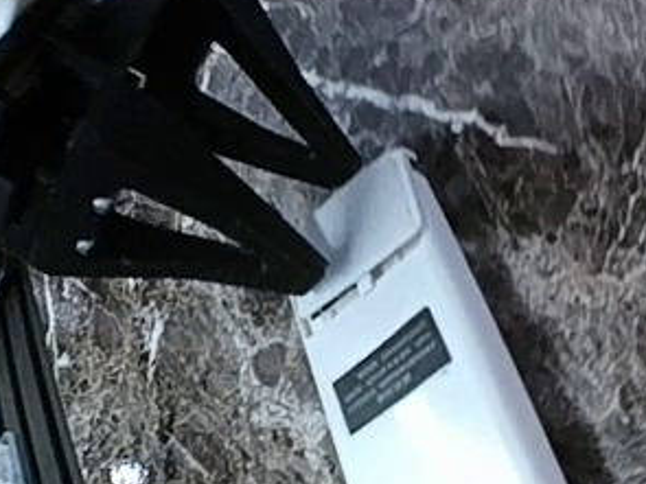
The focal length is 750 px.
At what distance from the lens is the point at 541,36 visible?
20.5 cm

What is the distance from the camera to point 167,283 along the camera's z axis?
0.32m

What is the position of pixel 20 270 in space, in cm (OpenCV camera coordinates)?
(-19.5, 1.8, 45.7)

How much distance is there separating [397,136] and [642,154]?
8.6cm

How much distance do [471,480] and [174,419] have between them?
15.7 centimetres

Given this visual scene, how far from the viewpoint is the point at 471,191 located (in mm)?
210

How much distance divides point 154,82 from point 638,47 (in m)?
0.14

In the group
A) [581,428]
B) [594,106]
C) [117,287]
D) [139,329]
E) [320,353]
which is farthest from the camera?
[117,287]

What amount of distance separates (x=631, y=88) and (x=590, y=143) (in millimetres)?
18

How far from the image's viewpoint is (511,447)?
15.9cm

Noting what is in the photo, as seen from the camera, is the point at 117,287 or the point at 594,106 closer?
the point at 594,106

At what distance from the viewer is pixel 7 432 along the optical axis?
41.1 cm

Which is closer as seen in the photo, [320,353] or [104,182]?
[104,182]

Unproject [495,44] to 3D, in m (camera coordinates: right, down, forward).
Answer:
(0.052, -0.059, 0.217)

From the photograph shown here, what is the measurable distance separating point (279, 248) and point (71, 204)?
55mm

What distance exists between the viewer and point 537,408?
0.578 ft

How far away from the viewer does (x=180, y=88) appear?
0.23m

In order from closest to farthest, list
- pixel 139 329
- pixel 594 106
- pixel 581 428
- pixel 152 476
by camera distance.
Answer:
1. pixel 581 428
2. pixel 594 106
3. pixel 152 476
4. pixel 139 329

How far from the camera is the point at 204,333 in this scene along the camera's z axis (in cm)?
28.7

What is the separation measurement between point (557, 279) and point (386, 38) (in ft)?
0.38

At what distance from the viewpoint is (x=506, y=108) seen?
0.21m

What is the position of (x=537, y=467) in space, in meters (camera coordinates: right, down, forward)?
(0.047, 0.049, 0.155)

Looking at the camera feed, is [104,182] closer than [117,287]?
Yes
